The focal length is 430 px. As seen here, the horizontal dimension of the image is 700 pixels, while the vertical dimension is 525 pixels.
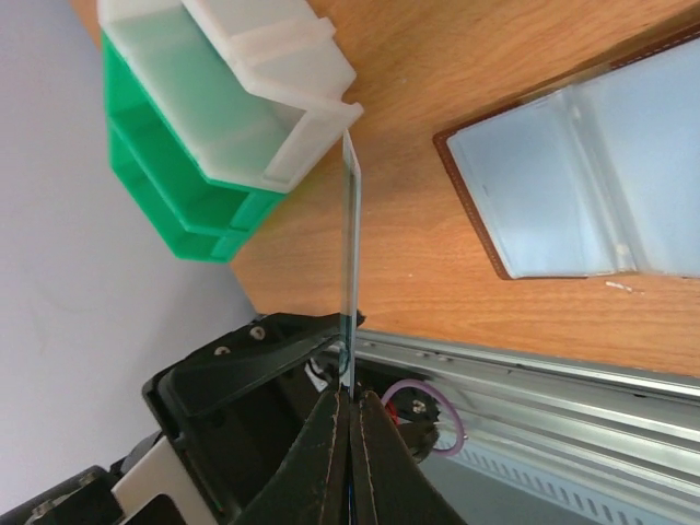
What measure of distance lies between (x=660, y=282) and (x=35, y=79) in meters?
0.725

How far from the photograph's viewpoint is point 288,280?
1.718 feet

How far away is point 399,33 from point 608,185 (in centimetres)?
13.5

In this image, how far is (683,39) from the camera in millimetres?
148

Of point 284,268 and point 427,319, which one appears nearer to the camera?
point 427,319

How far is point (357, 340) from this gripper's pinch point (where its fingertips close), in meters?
0.396

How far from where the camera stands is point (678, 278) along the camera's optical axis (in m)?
0.204

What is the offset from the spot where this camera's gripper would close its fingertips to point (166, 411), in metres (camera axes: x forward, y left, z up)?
(0.094, 0.080, -0.034)

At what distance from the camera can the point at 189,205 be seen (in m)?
0.425

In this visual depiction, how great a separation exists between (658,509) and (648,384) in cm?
10.4

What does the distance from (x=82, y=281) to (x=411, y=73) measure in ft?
1.832

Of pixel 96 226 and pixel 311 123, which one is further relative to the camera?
pixel 96 226

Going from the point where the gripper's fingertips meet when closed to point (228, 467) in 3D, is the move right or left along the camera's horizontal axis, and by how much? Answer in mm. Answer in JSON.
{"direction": "left", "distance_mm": 49}

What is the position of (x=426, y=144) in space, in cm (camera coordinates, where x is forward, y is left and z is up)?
(26.6, -4.9, 7.1)

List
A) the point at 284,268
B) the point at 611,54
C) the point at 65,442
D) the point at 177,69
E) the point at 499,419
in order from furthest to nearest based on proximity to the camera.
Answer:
1. the point at 65,442
2. the point at 284,268
3. the point at 499,419
4. the point at 177,69
5. the point at 611,54

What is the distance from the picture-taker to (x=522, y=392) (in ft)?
1.069

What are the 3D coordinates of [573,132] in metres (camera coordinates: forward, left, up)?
(0.192, -0.102, 0.057)

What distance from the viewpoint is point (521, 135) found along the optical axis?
0.688ft

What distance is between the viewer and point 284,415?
0.205m

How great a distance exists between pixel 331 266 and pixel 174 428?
25.9 centimetres

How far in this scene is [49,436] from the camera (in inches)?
22.60

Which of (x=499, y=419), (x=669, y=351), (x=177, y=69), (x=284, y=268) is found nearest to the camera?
(x=669, y=351)

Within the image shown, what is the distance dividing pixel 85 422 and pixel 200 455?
0.545 m

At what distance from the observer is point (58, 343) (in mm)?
582

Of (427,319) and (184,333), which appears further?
(184,333)

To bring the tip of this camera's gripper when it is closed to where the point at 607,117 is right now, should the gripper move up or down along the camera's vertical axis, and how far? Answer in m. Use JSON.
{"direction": "up", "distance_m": 0.093}

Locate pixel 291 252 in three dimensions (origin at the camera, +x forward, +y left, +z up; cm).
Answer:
(47.7, 6.1, 0.8)
